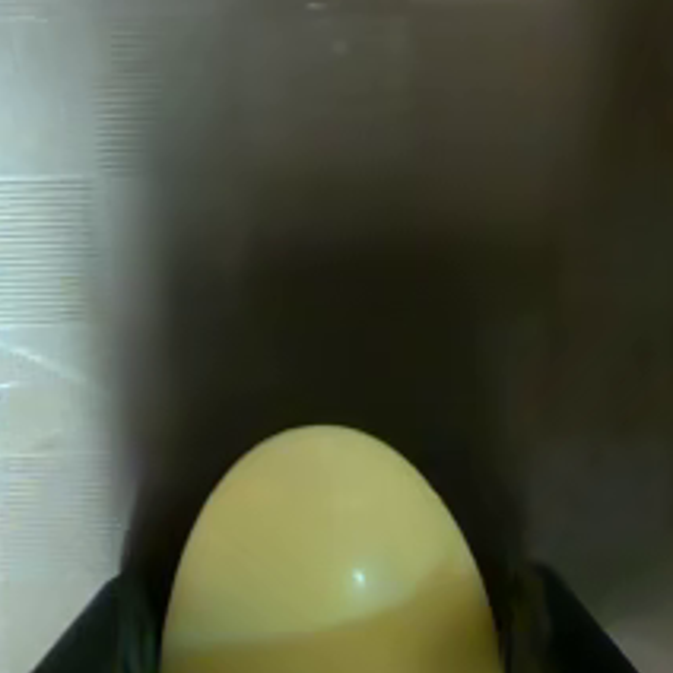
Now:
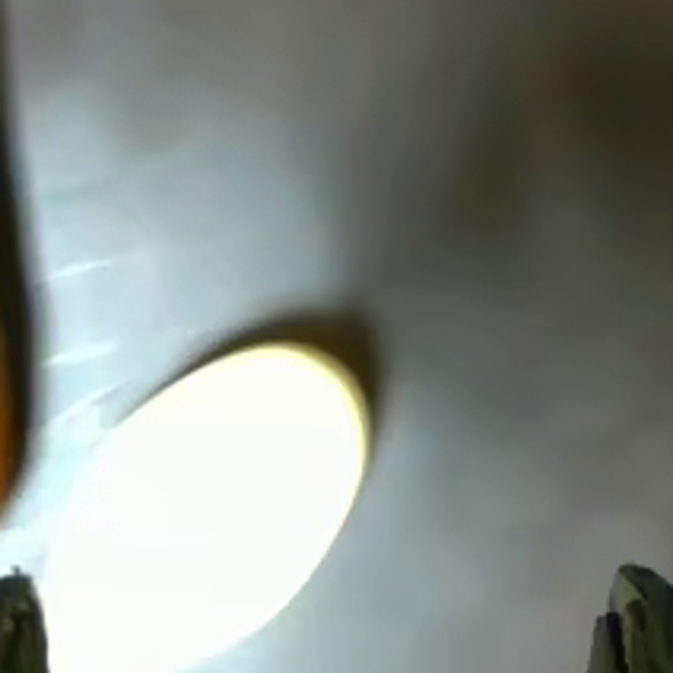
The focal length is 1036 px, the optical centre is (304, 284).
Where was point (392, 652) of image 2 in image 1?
out of view
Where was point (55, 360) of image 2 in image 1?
out of view
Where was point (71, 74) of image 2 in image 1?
out of view
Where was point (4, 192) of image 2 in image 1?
out of view
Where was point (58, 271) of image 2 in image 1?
out of view
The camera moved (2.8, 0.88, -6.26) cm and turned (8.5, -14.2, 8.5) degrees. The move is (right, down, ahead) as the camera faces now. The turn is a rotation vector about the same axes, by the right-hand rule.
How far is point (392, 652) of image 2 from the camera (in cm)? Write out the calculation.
In image 1: out of view, so can't triangulate
Depth ~ 15.6 cm
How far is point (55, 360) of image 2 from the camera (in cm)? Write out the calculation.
In image 1: out of view, so can't triangulate
Depth ~ 15.3 cm
